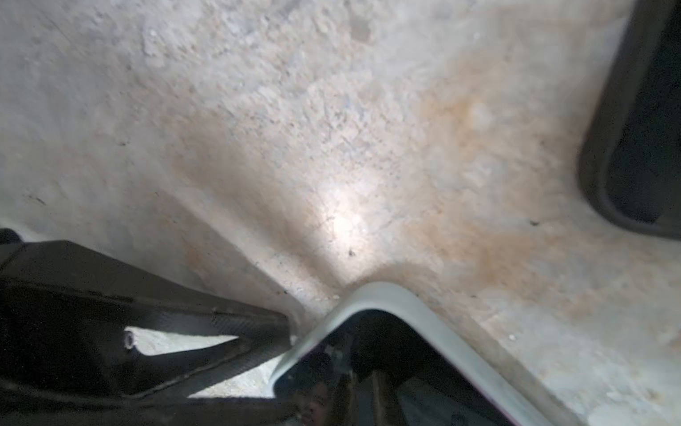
Question: Say the depth of pixel <424, 292>. Answer in cm.
Answer: 9.0

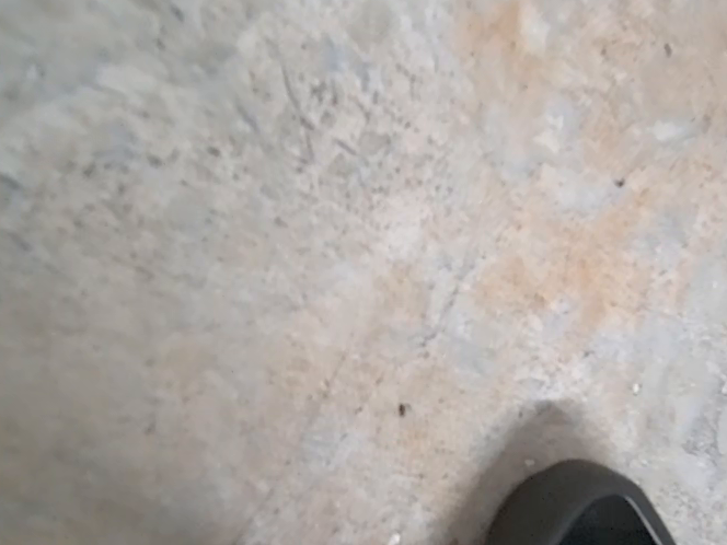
Question: Say the depth of pixel <25, 79>. Answer in cm.
Answer: 6.7

